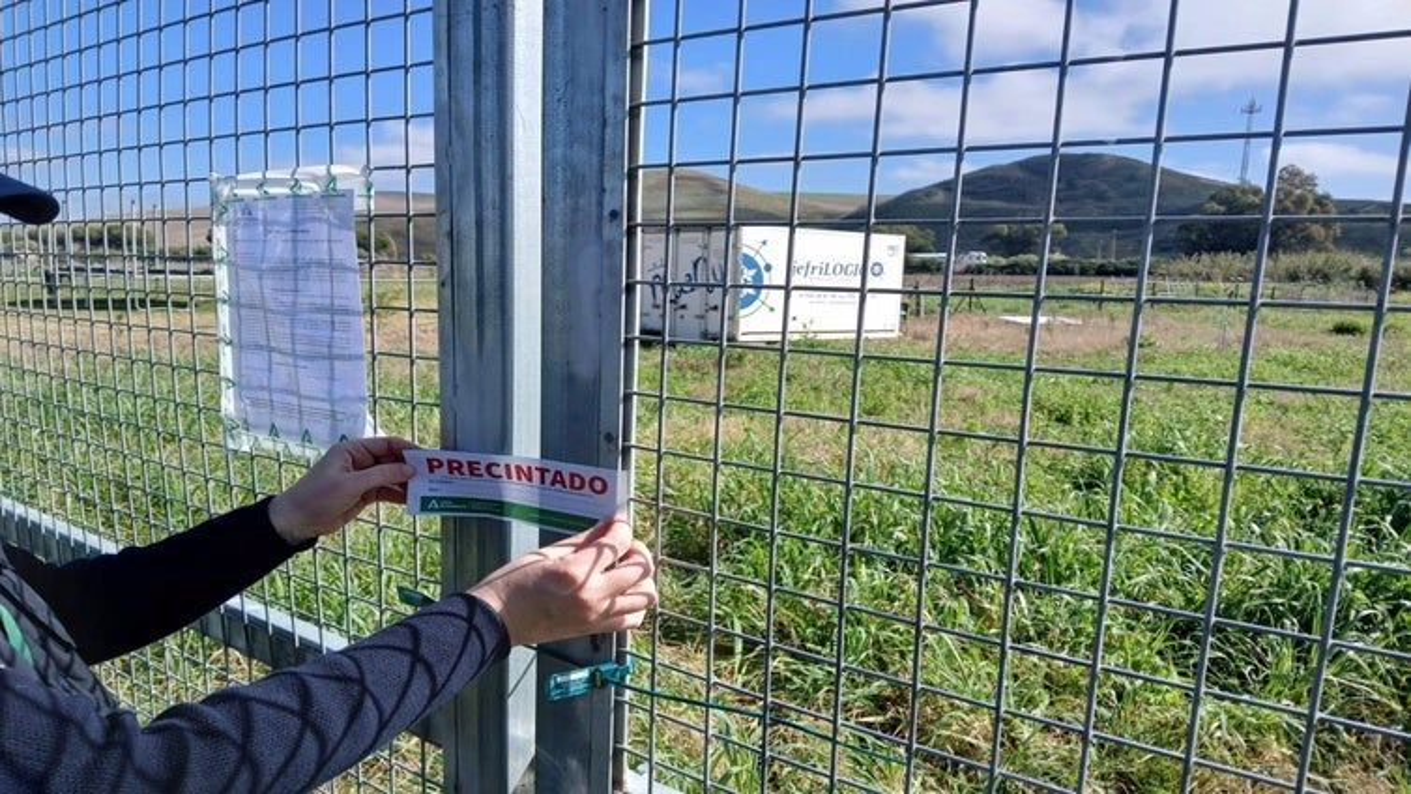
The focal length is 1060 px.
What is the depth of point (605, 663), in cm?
102.2
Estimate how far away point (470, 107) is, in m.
0.999
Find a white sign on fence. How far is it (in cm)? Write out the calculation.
Position in the image: (290, 309)
Endpoints: (287, 175), (294, 452)
Size in the image = √((294 - 287)² + (452 - 175)²) = 277 px
Physical size ≈ 31.0 cm
Distance from the camera = focal length · physical size / size in the image = 1060 · 31.0 / 277 = 118.6 cm
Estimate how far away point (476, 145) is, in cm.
99.9
